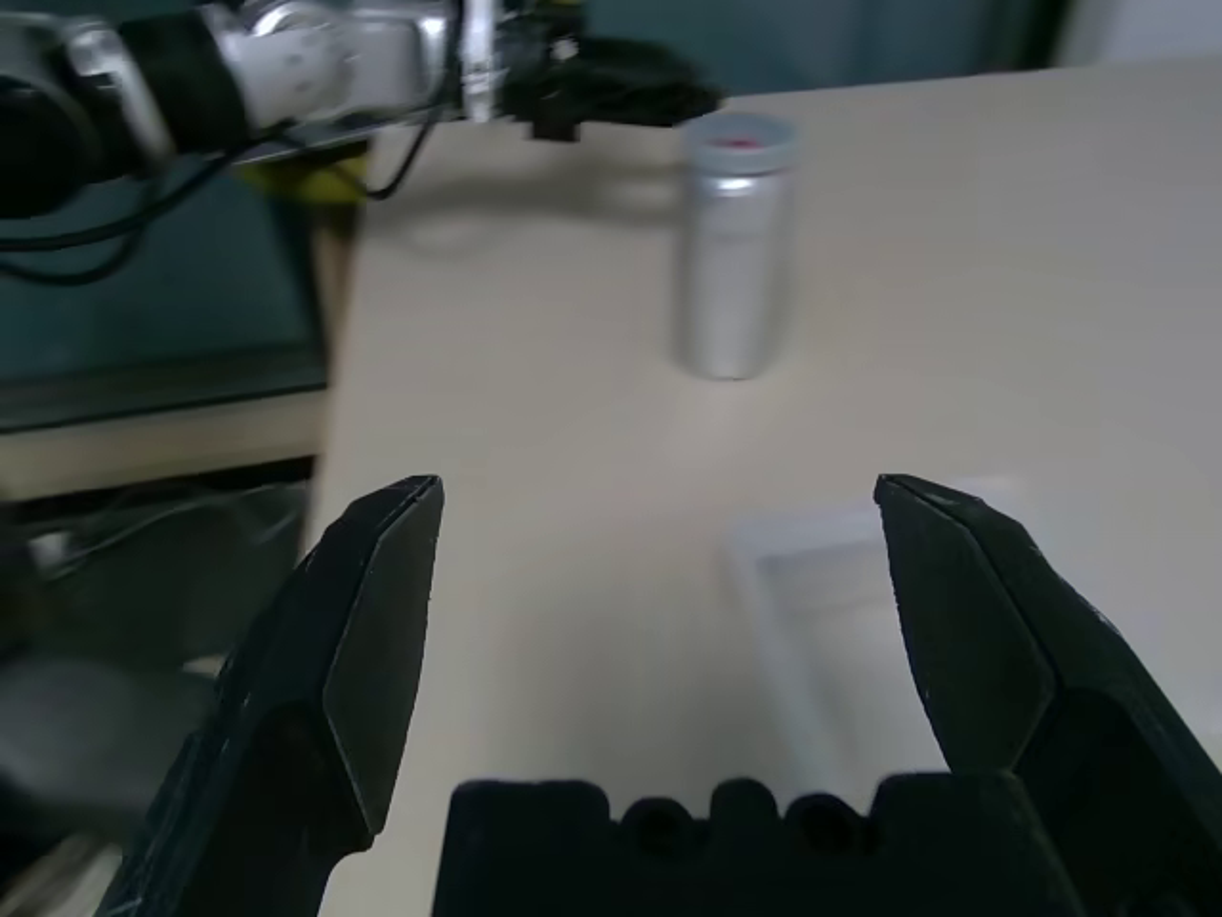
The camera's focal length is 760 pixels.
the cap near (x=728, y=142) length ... 2 inches
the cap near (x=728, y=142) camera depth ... 13 inches
